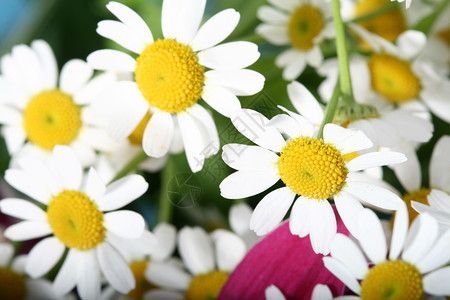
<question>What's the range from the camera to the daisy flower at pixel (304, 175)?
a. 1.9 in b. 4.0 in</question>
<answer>b</answer>
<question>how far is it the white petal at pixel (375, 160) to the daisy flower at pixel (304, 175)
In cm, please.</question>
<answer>0.9 cm</answer>
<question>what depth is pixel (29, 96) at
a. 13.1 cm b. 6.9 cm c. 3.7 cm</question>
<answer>a</answer>
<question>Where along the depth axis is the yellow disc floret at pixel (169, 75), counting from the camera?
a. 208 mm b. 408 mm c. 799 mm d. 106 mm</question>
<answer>d</answer>
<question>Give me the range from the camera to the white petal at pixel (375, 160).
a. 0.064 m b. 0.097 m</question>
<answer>b</answer>
